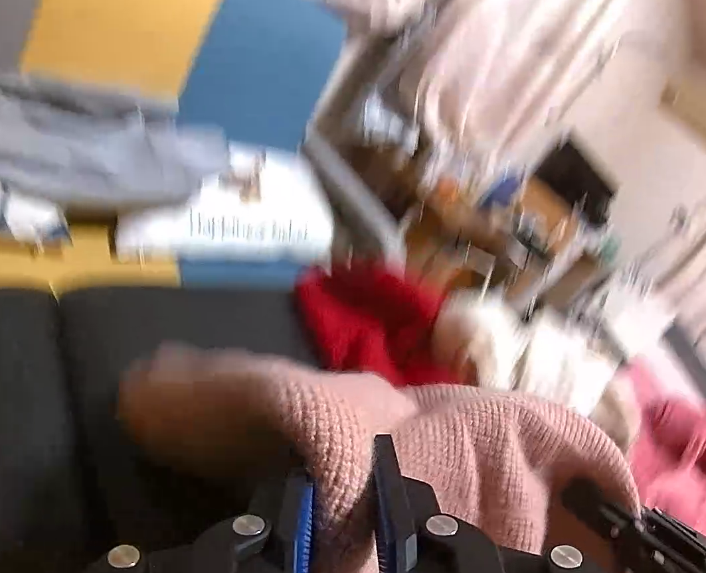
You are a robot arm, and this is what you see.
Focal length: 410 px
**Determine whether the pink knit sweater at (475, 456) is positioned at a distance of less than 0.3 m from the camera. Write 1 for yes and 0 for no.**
1

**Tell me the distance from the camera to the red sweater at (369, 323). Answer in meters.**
0.482 m or so.

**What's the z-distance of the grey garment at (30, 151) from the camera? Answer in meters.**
0.504 m, roughly.

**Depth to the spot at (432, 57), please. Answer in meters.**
I'd estimate 1.195 m.

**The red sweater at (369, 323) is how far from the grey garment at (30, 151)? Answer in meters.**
My estimate is 0.638 m.

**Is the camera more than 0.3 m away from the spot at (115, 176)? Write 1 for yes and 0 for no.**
1

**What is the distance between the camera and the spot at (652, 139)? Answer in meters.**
Roughly 2.273 m.

